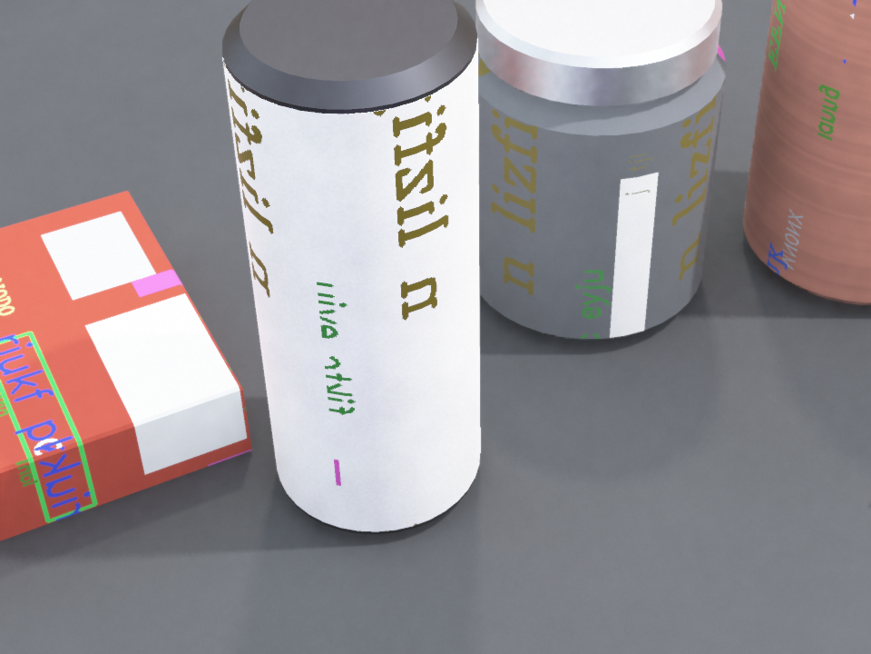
[request] Camera-wise, the can seen at column 363, row 249 or the point at column 138, row 499, which is closer?
[reply] the can seen at column 363, row 249
[request] Report the depth value at the point at column 417, row 486. I need it in cm.
[reply] about 38.1cm
[request] distance camera the jar seen at column 595, row 159
I need it in cm.
[reply] about 39.7cm
[request] is the point at column 277, row 431 closer than 30cm to the camera
Answer yes or no.
[reply] no
[request] The point at column 31, row 389 — depth? I need it in cm.
[reply] about 40.2cm
[request] what depth is the point at column 54, row 510 at
I need it in cm.
[reply] about 39.7cm
[request] Is it more than 20cm from the camera to the point at column 853, row 2? Answer yes or no.
[reply] yes
[request] Next, the distance between the can seen at column 363, row 249 and the point at column 138, row 499. I need it in cm.
[reply] about 11.6cm
